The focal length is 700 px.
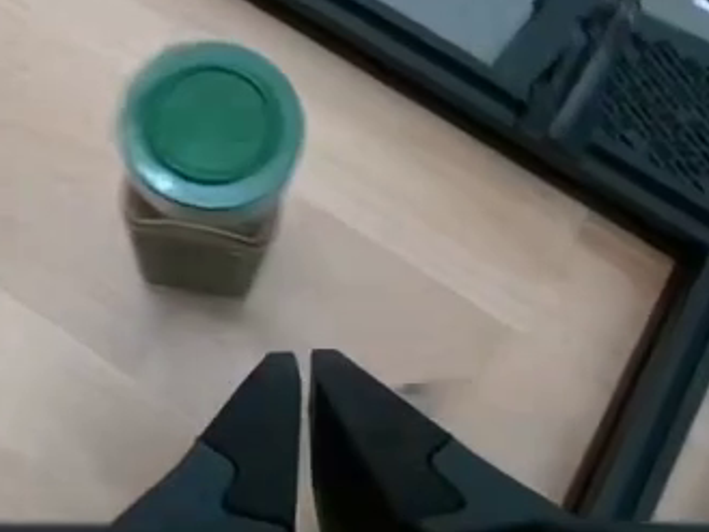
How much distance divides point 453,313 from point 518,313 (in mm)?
25

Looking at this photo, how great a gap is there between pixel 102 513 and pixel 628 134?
238 millimetres

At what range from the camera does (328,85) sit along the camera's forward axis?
0.290 metres

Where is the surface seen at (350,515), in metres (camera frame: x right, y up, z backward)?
(-0.001, -0.028, -0.080)

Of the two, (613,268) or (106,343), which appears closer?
(106,343)

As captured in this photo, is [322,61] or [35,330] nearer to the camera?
[35,330]

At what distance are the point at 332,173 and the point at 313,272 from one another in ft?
0.136

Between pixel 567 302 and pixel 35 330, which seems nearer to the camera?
pixel 35 330

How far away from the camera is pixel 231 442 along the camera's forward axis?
73mm

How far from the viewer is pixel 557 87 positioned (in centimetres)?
27.8

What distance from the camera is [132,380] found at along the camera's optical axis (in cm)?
24.4

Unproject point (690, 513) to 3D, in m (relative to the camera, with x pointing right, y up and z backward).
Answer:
(0.119, -0.089, -0.276)

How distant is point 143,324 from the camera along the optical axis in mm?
249

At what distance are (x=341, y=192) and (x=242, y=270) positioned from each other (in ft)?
0.246

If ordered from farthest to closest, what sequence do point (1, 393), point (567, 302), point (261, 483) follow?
point (567, 302), point (1, 393), point (261, 483)

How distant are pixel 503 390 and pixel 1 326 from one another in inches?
7.36

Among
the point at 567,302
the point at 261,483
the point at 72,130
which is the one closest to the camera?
the point at 261,483

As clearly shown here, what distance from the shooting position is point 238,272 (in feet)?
0.721

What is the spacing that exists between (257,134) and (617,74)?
17.9 centimetres

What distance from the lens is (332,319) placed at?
265 mm

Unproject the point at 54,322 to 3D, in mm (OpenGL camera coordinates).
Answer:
(-110, -21, -243)

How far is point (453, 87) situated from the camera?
28.2cm

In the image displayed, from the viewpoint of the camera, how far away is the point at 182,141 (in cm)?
16.1
